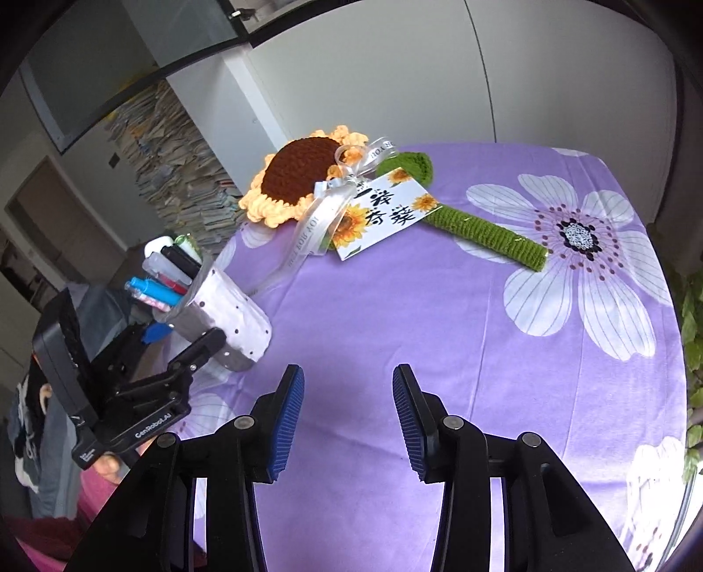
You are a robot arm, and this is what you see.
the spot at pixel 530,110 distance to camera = 37.1 centimeters.
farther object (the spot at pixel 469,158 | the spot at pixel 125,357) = The spot at pixel 469,158.
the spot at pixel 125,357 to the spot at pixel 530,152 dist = 54.3 centimeters.
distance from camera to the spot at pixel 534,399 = 14.1 centimeters.
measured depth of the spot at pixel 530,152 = 28.6 centimeters.
